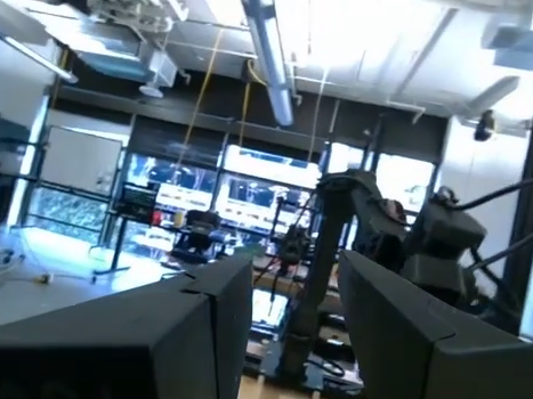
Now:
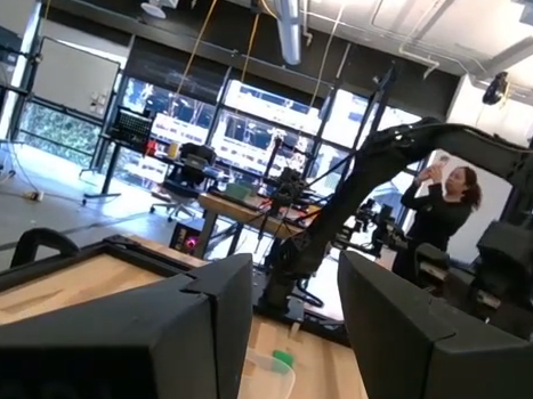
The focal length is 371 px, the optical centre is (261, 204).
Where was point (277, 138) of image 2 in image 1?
[280, 196]
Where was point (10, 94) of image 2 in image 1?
[20, 181]
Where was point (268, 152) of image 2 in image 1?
[272, 209]
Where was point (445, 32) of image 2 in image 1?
[426, 80]
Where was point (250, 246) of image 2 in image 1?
[263, 309]
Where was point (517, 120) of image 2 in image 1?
[512, 152]
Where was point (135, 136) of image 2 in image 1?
[140, 209]
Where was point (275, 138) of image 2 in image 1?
[277, 196]
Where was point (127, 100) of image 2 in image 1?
[131, 174]
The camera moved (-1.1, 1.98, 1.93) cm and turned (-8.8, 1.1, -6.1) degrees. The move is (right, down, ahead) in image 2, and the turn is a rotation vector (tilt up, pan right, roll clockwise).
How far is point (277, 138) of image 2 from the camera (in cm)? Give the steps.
Same point in image 1: (280, 196)
Lens distortion: small
Without the rotation = (280, 196) rotated by (8.8, -1.1, 6.1) degrees = (277, 140)
Shift in y = 140 − 138 = 2 px, too small to triangulate
Depth by eye ≈ 442.5 cm
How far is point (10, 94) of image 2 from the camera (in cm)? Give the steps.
Same point in image 1: (20, 181)
Lens distortion: small
Without the rotation = (20, 181) rotated by (8.8, -1.1, 6.1) degrees = (10, 95)
Shift in y = 95 − 94 = 1 px, too small to triangulate
Depth by eye ≈ 413.1 cm
